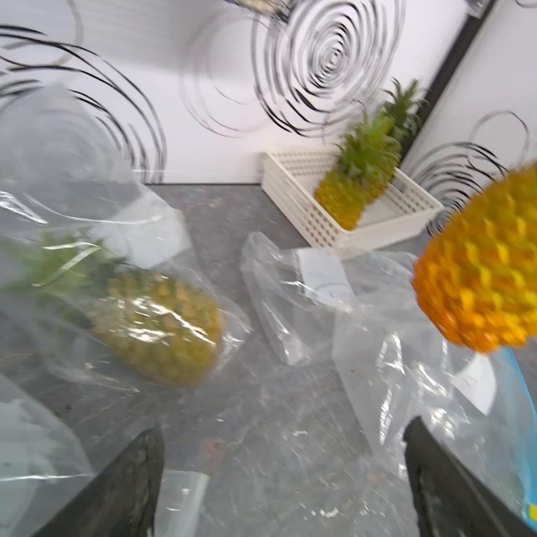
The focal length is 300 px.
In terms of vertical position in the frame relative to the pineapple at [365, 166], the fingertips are further down.
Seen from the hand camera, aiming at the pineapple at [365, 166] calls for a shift up.
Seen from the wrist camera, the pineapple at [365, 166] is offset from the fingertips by 13.4 cm to the right.
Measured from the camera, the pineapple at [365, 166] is 47.1 cm away.
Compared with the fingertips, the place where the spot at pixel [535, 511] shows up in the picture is lower.
